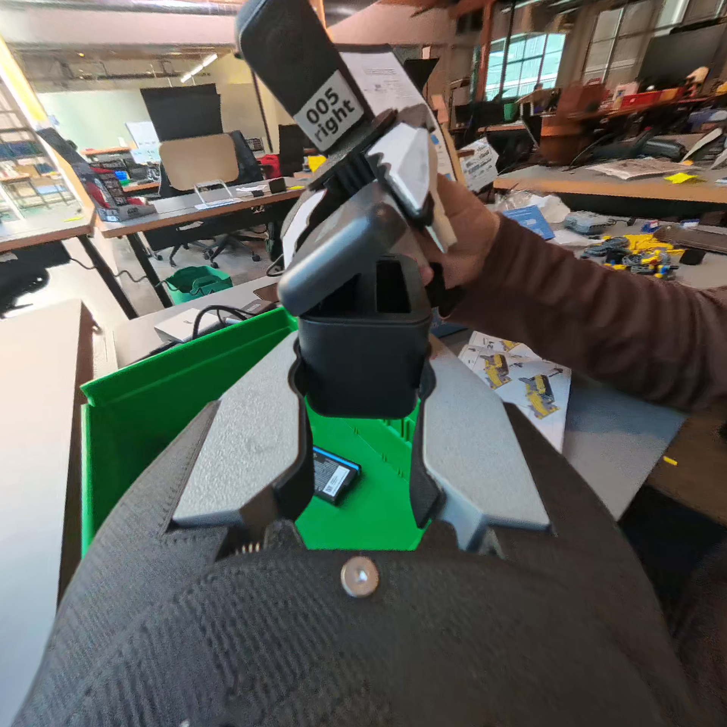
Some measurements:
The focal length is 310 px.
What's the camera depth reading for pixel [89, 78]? The scene depth at pixel [89, 78] is 186.8 inches.
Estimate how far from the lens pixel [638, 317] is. Pixel [638, 317] has a depth from the camera of 10.4 inches.
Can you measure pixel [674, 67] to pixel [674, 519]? A string stretched from pixel [674, 67] to pixel [674, 519] would measure 297.2 inches.
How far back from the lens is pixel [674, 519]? The camera sees pixel [674, 519] at a depth of 13.1 inches.
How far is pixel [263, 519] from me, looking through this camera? The depth of pixel [263, 519] is 2.6 inches.
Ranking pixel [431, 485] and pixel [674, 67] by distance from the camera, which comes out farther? Of pixel [431, 485] and pixel [674, 67], the one sitting further away is pixel [674, 67].
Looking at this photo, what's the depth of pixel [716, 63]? The scene depth at pixel [716, 63] is 167.5 inches.
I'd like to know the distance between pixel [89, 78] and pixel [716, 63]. The direct distance between pixel [89, 78] and pixel [716, 63] works out to 362.5 inches.
